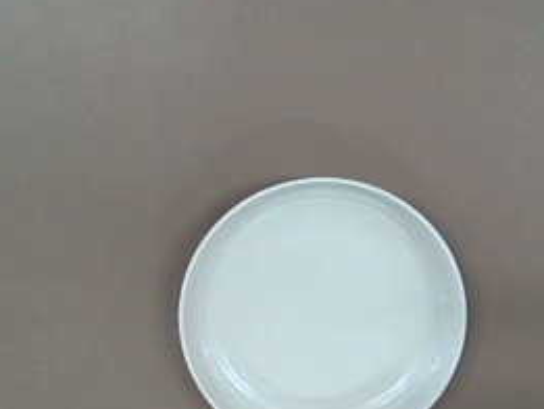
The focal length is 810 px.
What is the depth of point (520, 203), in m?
0.569
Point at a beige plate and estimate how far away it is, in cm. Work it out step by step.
Pixel: (324, 318)
Edges: (178, 317), (467, 317)
Size in the image = 467 - 178 = 289 px
True size ≈ 20.1 cm
Distance = focal length * true size / size in the image = 810 * 20.1 / 289 = 56.3 cm
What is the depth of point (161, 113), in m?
0.552
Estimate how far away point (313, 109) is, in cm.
55.4
